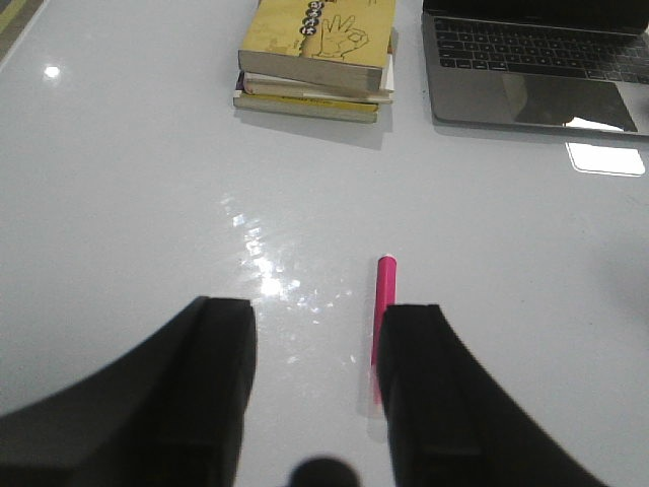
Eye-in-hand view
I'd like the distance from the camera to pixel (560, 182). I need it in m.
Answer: ~0.500 m
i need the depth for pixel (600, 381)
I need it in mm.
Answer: ~376 mm
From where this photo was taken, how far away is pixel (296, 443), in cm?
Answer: ~33.5 cm
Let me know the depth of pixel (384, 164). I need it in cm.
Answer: ~49.9 cm
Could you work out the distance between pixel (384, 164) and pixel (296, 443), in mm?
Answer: ~274 mm
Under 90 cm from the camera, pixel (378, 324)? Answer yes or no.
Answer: Yes
